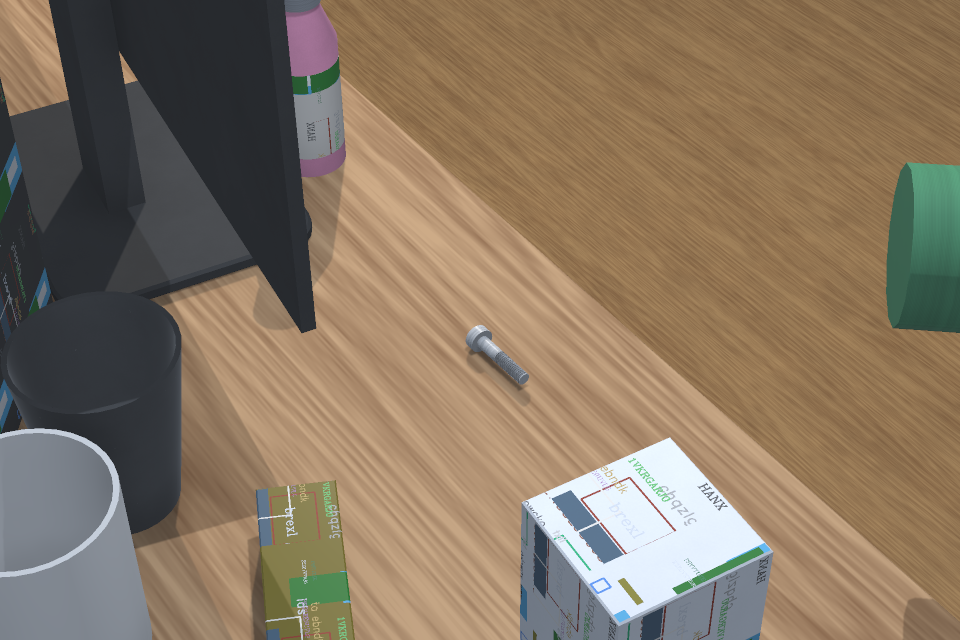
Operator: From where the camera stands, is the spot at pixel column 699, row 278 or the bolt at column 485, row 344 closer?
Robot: The bolt at column 485, row 344 is nearer the lens.
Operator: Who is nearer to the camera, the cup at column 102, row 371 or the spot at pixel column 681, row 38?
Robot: The cup at column 102, row 371 is nearer.
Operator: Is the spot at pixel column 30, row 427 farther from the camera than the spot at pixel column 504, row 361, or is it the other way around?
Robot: Farther: the spot at pixel column 504, row 361
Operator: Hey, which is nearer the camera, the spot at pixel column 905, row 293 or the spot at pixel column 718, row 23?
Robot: The nearer one is the spot at pixel column 905, row 293.
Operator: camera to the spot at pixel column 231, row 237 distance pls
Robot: Somewhere near 109.3 centimetres.
